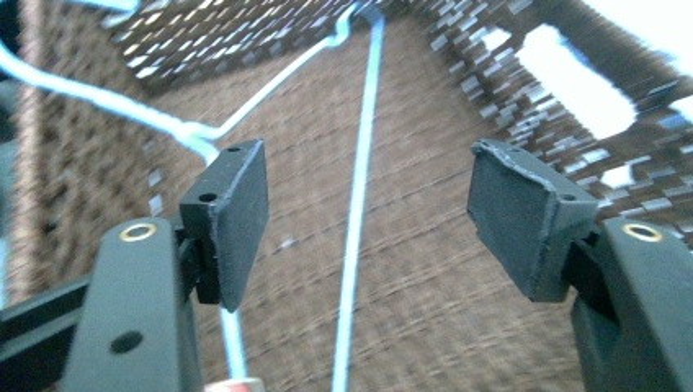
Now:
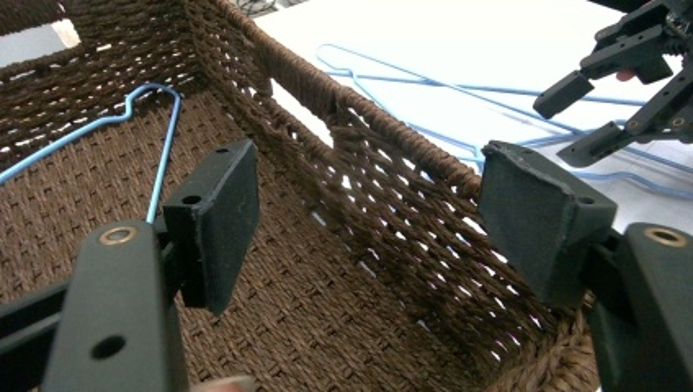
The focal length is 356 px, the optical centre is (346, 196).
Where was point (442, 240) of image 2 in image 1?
out of view
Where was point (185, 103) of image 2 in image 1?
[389, 27]
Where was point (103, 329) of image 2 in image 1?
on the gripper
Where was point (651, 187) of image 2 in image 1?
out of view
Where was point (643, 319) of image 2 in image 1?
on the gripper
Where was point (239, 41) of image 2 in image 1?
out of view
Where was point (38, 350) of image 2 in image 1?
on the gripper
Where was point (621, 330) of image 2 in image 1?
on the gripper
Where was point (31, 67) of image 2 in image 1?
out of view
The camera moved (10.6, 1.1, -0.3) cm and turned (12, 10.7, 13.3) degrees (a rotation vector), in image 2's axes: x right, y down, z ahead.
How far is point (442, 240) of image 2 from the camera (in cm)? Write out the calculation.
Same point in image 1: out of view, so can't triangulate
Depth by eye: about 16.5 cm
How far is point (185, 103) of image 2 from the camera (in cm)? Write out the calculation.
Same point in image 1: (389, 27)
Lens distortion: small
With the camera's turn undone = (389, 27) rotated by (-12, -10.7, -13.3) degrees = (293, 113)
Disparity in x = 293 - 185 = 108 px
Pixels from centre = 293 - 346 = -53 px
Depth = (focal length * move right - pixels from centre * move ahead) / disparity = (356 * 10.6 - (-53) * (-0.3)) / 108 = (3773.6 - 15.9) / 108 = 3757.7 / 108 = 34.8 cm
